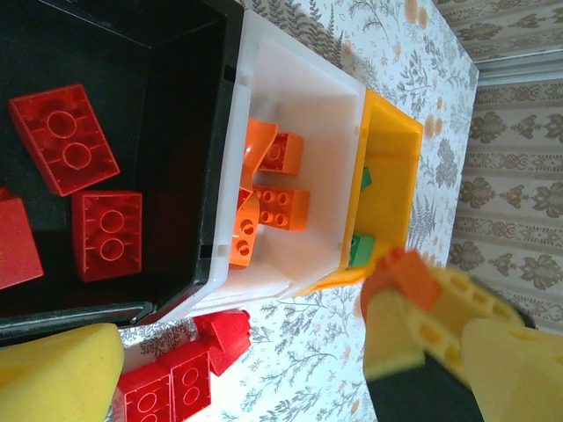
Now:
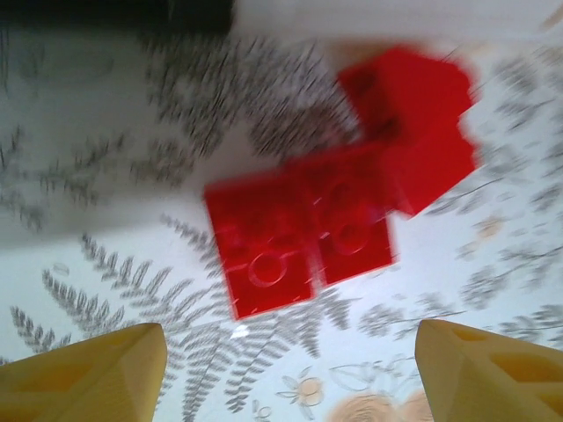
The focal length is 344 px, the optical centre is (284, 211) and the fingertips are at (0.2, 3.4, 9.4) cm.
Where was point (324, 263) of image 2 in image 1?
[177, 412]
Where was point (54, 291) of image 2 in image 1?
out of view
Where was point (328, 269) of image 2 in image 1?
[178, 415]
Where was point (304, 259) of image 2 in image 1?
[167, 412]
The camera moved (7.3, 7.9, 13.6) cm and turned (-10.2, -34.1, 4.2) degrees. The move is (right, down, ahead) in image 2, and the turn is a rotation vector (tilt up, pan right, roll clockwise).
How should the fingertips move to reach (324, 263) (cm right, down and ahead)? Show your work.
Same point in image 1: (177, 412)
Lens distortion: small
With the camera's turn undone = (177, 412) rotated by (10.2, 34.1, -4.2) degrees = (401, 336)
Parallax in x = 401 - 324 = 77 px
Pixels from centre = 401 - 284 = 117 px
Depth = (focal length * move right - pixels from centre * move ahead) / parallax = (344 * 7.3 - 117 * 13.6) / 77 = (2511.2 - 1591.2) / 77 = 920 / 77 = 11.9 cm
Right of the camera = (x - centre x) * depth / focal length = (324 - 284) * 11.9 / 344 = 1.4 cm
Down from the camera = (y - centre y) * depth / focal length = (263 - 211) * 11.9 / 344 = 1.8 cm
From the fingertips = (right, down, depth) - fingertips = (1.4, 1.8, 11.9) - (0.2, 3.4, 9.4) = (1.2, -1.6, 2.5) cm
Between the fingers? no
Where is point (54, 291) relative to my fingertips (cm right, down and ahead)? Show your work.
Same point in image 1: out of view, so can't triangulate
Depth: about 12.7 cm
Right of the camera = (x - centre x) * depth / focal length = (54 - 284) * 12.7 / 344 = -8.5 cm
Down from the camera = (y - centre y) * depth / focal length = (291 - 211) * 12.7 / 344 = 3.0 cm
From the fingertips = (right, down, depth) - fingertips = (-8.5, 3.0, 12.7) - (0.2, 3.4, 9.4) = (-8.7, -0.4, 3.3) cm
Between the fingers? no
